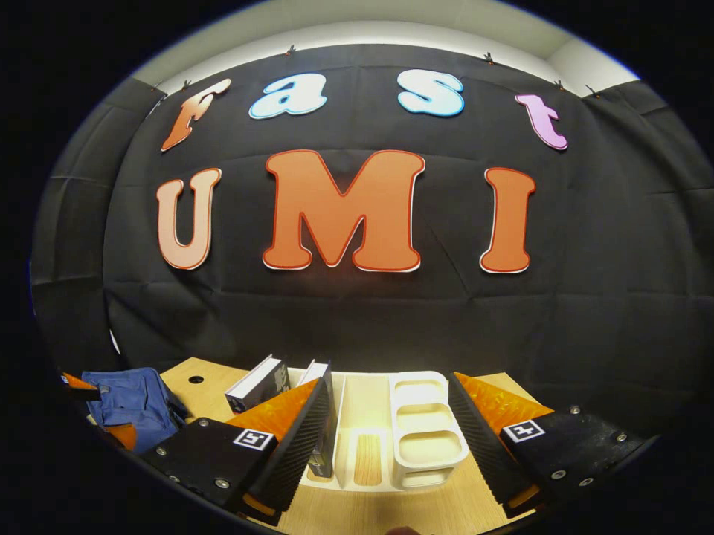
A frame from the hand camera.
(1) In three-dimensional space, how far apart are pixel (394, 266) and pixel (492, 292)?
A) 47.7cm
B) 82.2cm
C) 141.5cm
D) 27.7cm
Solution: D) 27.7cm
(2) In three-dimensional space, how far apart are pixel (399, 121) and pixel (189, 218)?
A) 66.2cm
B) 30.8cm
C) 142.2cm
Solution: A) 66.2cm
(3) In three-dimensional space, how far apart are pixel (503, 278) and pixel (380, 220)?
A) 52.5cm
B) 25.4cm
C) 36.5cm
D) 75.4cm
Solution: C) 36.5cm
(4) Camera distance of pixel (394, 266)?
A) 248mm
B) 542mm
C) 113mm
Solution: B) 542mm
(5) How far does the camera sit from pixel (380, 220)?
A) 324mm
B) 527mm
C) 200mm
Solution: B) 527mm
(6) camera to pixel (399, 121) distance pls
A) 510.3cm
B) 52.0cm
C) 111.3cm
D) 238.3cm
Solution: B) 52.0cm
